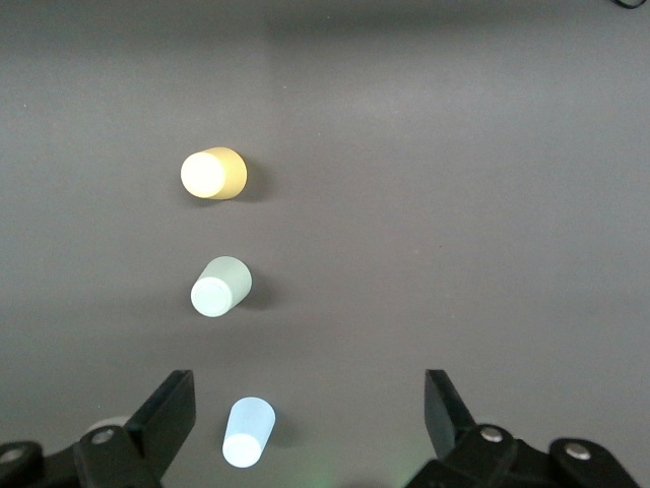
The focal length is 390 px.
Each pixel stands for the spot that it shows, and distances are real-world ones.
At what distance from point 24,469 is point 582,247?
0.689 m

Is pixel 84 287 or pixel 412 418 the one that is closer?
pixel 84 287

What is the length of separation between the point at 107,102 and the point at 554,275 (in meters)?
0.715

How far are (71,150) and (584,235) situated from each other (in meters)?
0.777

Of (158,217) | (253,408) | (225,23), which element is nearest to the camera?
(225,23)

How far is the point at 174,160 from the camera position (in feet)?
1.879

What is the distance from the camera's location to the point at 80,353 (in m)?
0.633

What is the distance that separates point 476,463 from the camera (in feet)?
0.304

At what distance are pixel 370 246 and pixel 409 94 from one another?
226mm

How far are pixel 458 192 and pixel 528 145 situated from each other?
0.120 m

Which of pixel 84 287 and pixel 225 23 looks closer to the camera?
pixel 225 23

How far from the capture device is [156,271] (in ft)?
1.990

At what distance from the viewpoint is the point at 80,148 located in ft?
1.865

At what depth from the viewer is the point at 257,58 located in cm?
54.5

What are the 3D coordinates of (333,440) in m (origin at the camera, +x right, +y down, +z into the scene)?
(0.010, 0.333, 0.667)

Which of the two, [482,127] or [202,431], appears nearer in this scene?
[482,127]

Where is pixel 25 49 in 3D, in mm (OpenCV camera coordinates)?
(-418, -272, 541)

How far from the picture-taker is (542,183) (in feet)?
1.903

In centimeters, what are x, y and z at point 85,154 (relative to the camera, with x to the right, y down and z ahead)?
(-35.4, -13.4, 57.0)

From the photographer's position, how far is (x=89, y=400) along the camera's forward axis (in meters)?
0.650

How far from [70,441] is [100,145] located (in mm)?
502

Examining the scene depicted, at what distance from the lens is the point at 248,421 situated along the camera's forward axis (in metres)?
0.601

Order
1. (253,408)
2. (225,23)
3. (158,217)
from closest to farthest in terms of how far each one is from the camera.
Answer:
(225,23) < (158,217) < (253,408)
